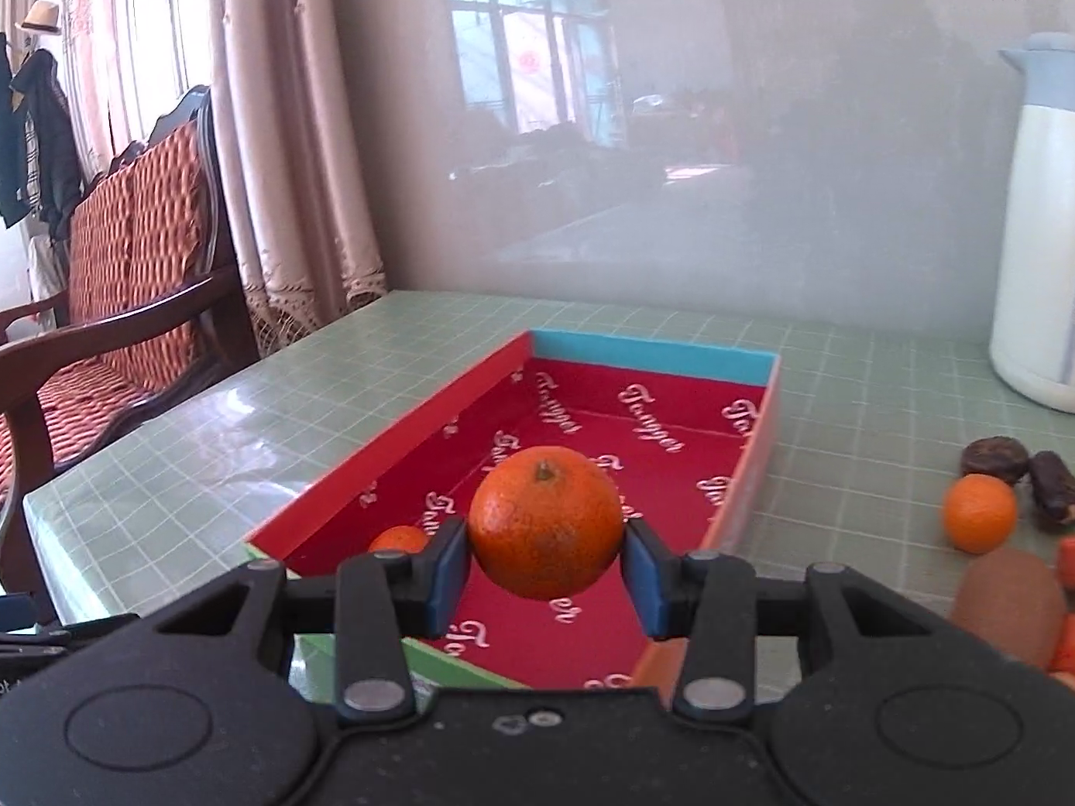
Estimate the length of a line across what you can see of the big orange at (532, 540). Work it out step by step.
Physical size ≈ 3.3 cm
Edge pixels: (499, 585), (592, 461)
Size in pixels = √((592 − 499)² + (585 − 461)²) = 155 px
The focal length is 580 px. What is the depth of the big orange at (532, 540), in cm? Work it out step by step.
Distance from the camera = focal length × physical size / size in pixels = 580 × 3.3 / 155 = 12.3 cm
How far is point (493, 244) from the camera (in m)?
0.674
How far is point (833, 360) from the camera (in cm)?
40.6
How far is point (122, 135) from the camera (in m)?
1.414
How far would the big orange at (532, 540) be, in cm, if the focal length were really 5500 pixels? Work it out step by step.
Distance from the camera = focal length × physical size / size in pixels = 5500 × 3.3 / 155 = 117.1 cm
